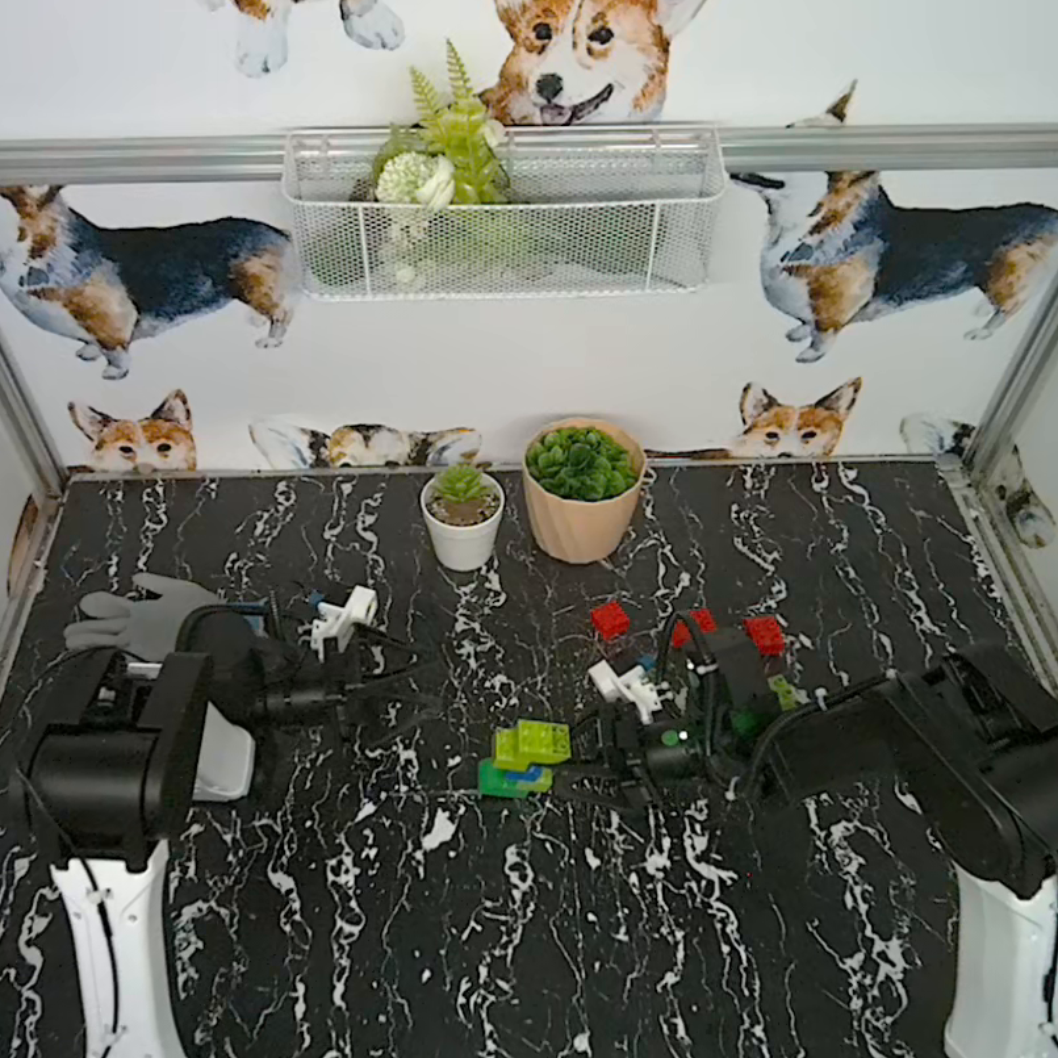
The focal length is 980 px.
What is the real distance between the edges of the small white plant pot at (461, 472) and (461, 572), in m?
0.124
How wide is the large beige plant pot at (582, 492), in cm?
13.1
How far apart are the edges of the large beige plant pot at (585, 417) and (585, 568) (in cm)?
17.1
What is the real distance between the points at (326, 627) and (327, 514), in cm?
30.3
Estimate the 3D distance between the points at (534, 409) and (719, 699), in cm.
52.7
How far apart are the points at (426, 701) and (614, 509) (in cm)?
29.7
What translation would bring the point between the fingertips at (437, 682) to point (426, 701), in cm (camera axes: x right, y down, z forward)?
-1.2, 2.3, 4.1
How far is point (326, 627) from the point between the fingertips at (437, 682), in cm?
11.8
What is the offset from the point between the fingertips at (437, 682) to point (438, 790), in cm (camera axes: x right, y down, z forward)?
-0.1, 11.3, 5.4
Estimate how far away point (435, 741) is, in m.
1.000
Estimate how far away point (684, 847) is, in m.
0.926
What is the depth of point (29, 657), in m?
1.074
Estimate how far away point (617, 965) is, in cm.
85.5
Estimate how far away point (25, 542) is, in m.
1.229
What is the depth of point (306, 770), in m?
0.977
